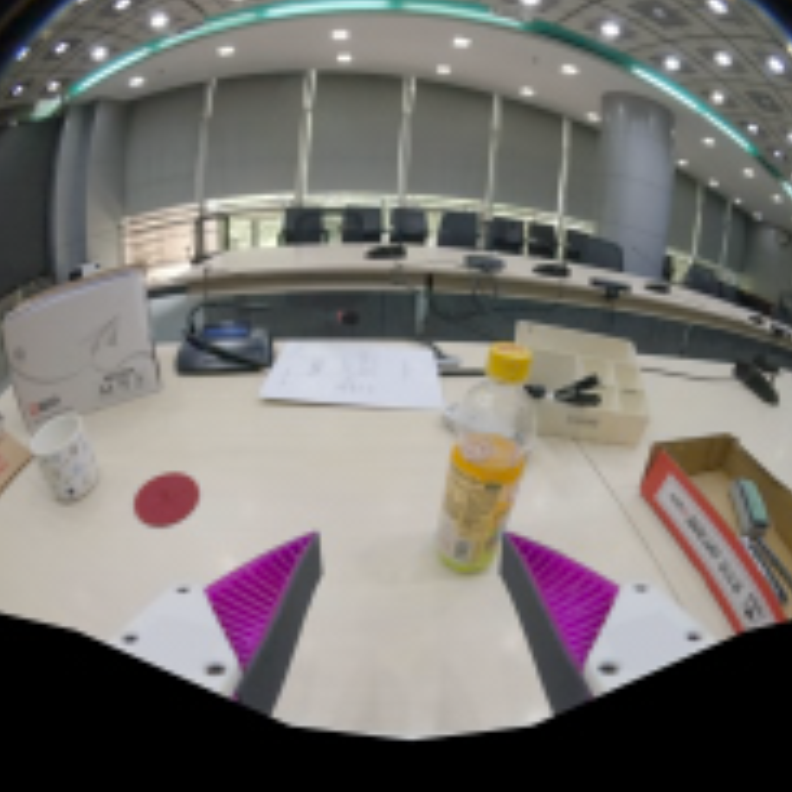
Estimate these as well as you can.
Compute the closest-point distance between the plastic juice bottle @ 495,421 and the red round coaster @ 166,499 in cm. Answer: Around 26 centimeters.
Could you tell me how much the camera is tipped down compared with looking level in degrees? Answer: Around 29°.
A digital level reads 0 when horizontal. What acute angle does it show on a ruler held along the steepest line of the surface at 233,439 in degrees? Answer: Around 0°.
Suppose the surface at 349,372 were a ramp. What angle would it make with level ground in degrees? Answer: Around 3°.
